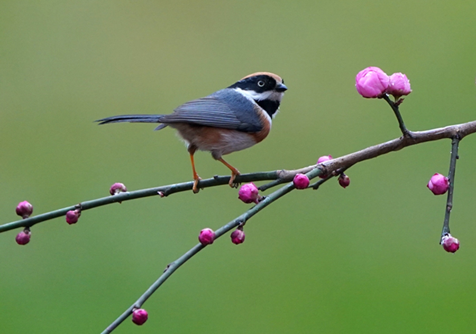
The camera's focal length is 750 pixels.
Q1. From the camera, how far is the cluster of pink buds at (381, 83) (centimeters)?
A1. approximately 34.8 cm

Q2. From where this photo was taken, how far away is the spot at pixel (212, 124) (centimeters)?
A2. approximately 46.6 cm

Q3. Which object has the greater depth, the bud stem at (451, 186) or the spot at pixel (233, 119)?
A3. the spot at pixel (233, 119)

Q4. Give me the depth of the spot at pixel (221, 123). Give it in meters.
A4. approximately 0.470 m

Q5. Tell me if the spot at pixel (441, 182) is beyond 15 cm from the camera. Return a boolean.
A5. true

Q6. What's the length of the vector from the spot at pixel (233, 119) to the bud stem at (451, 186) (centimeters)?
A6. approximately 16.7 cm

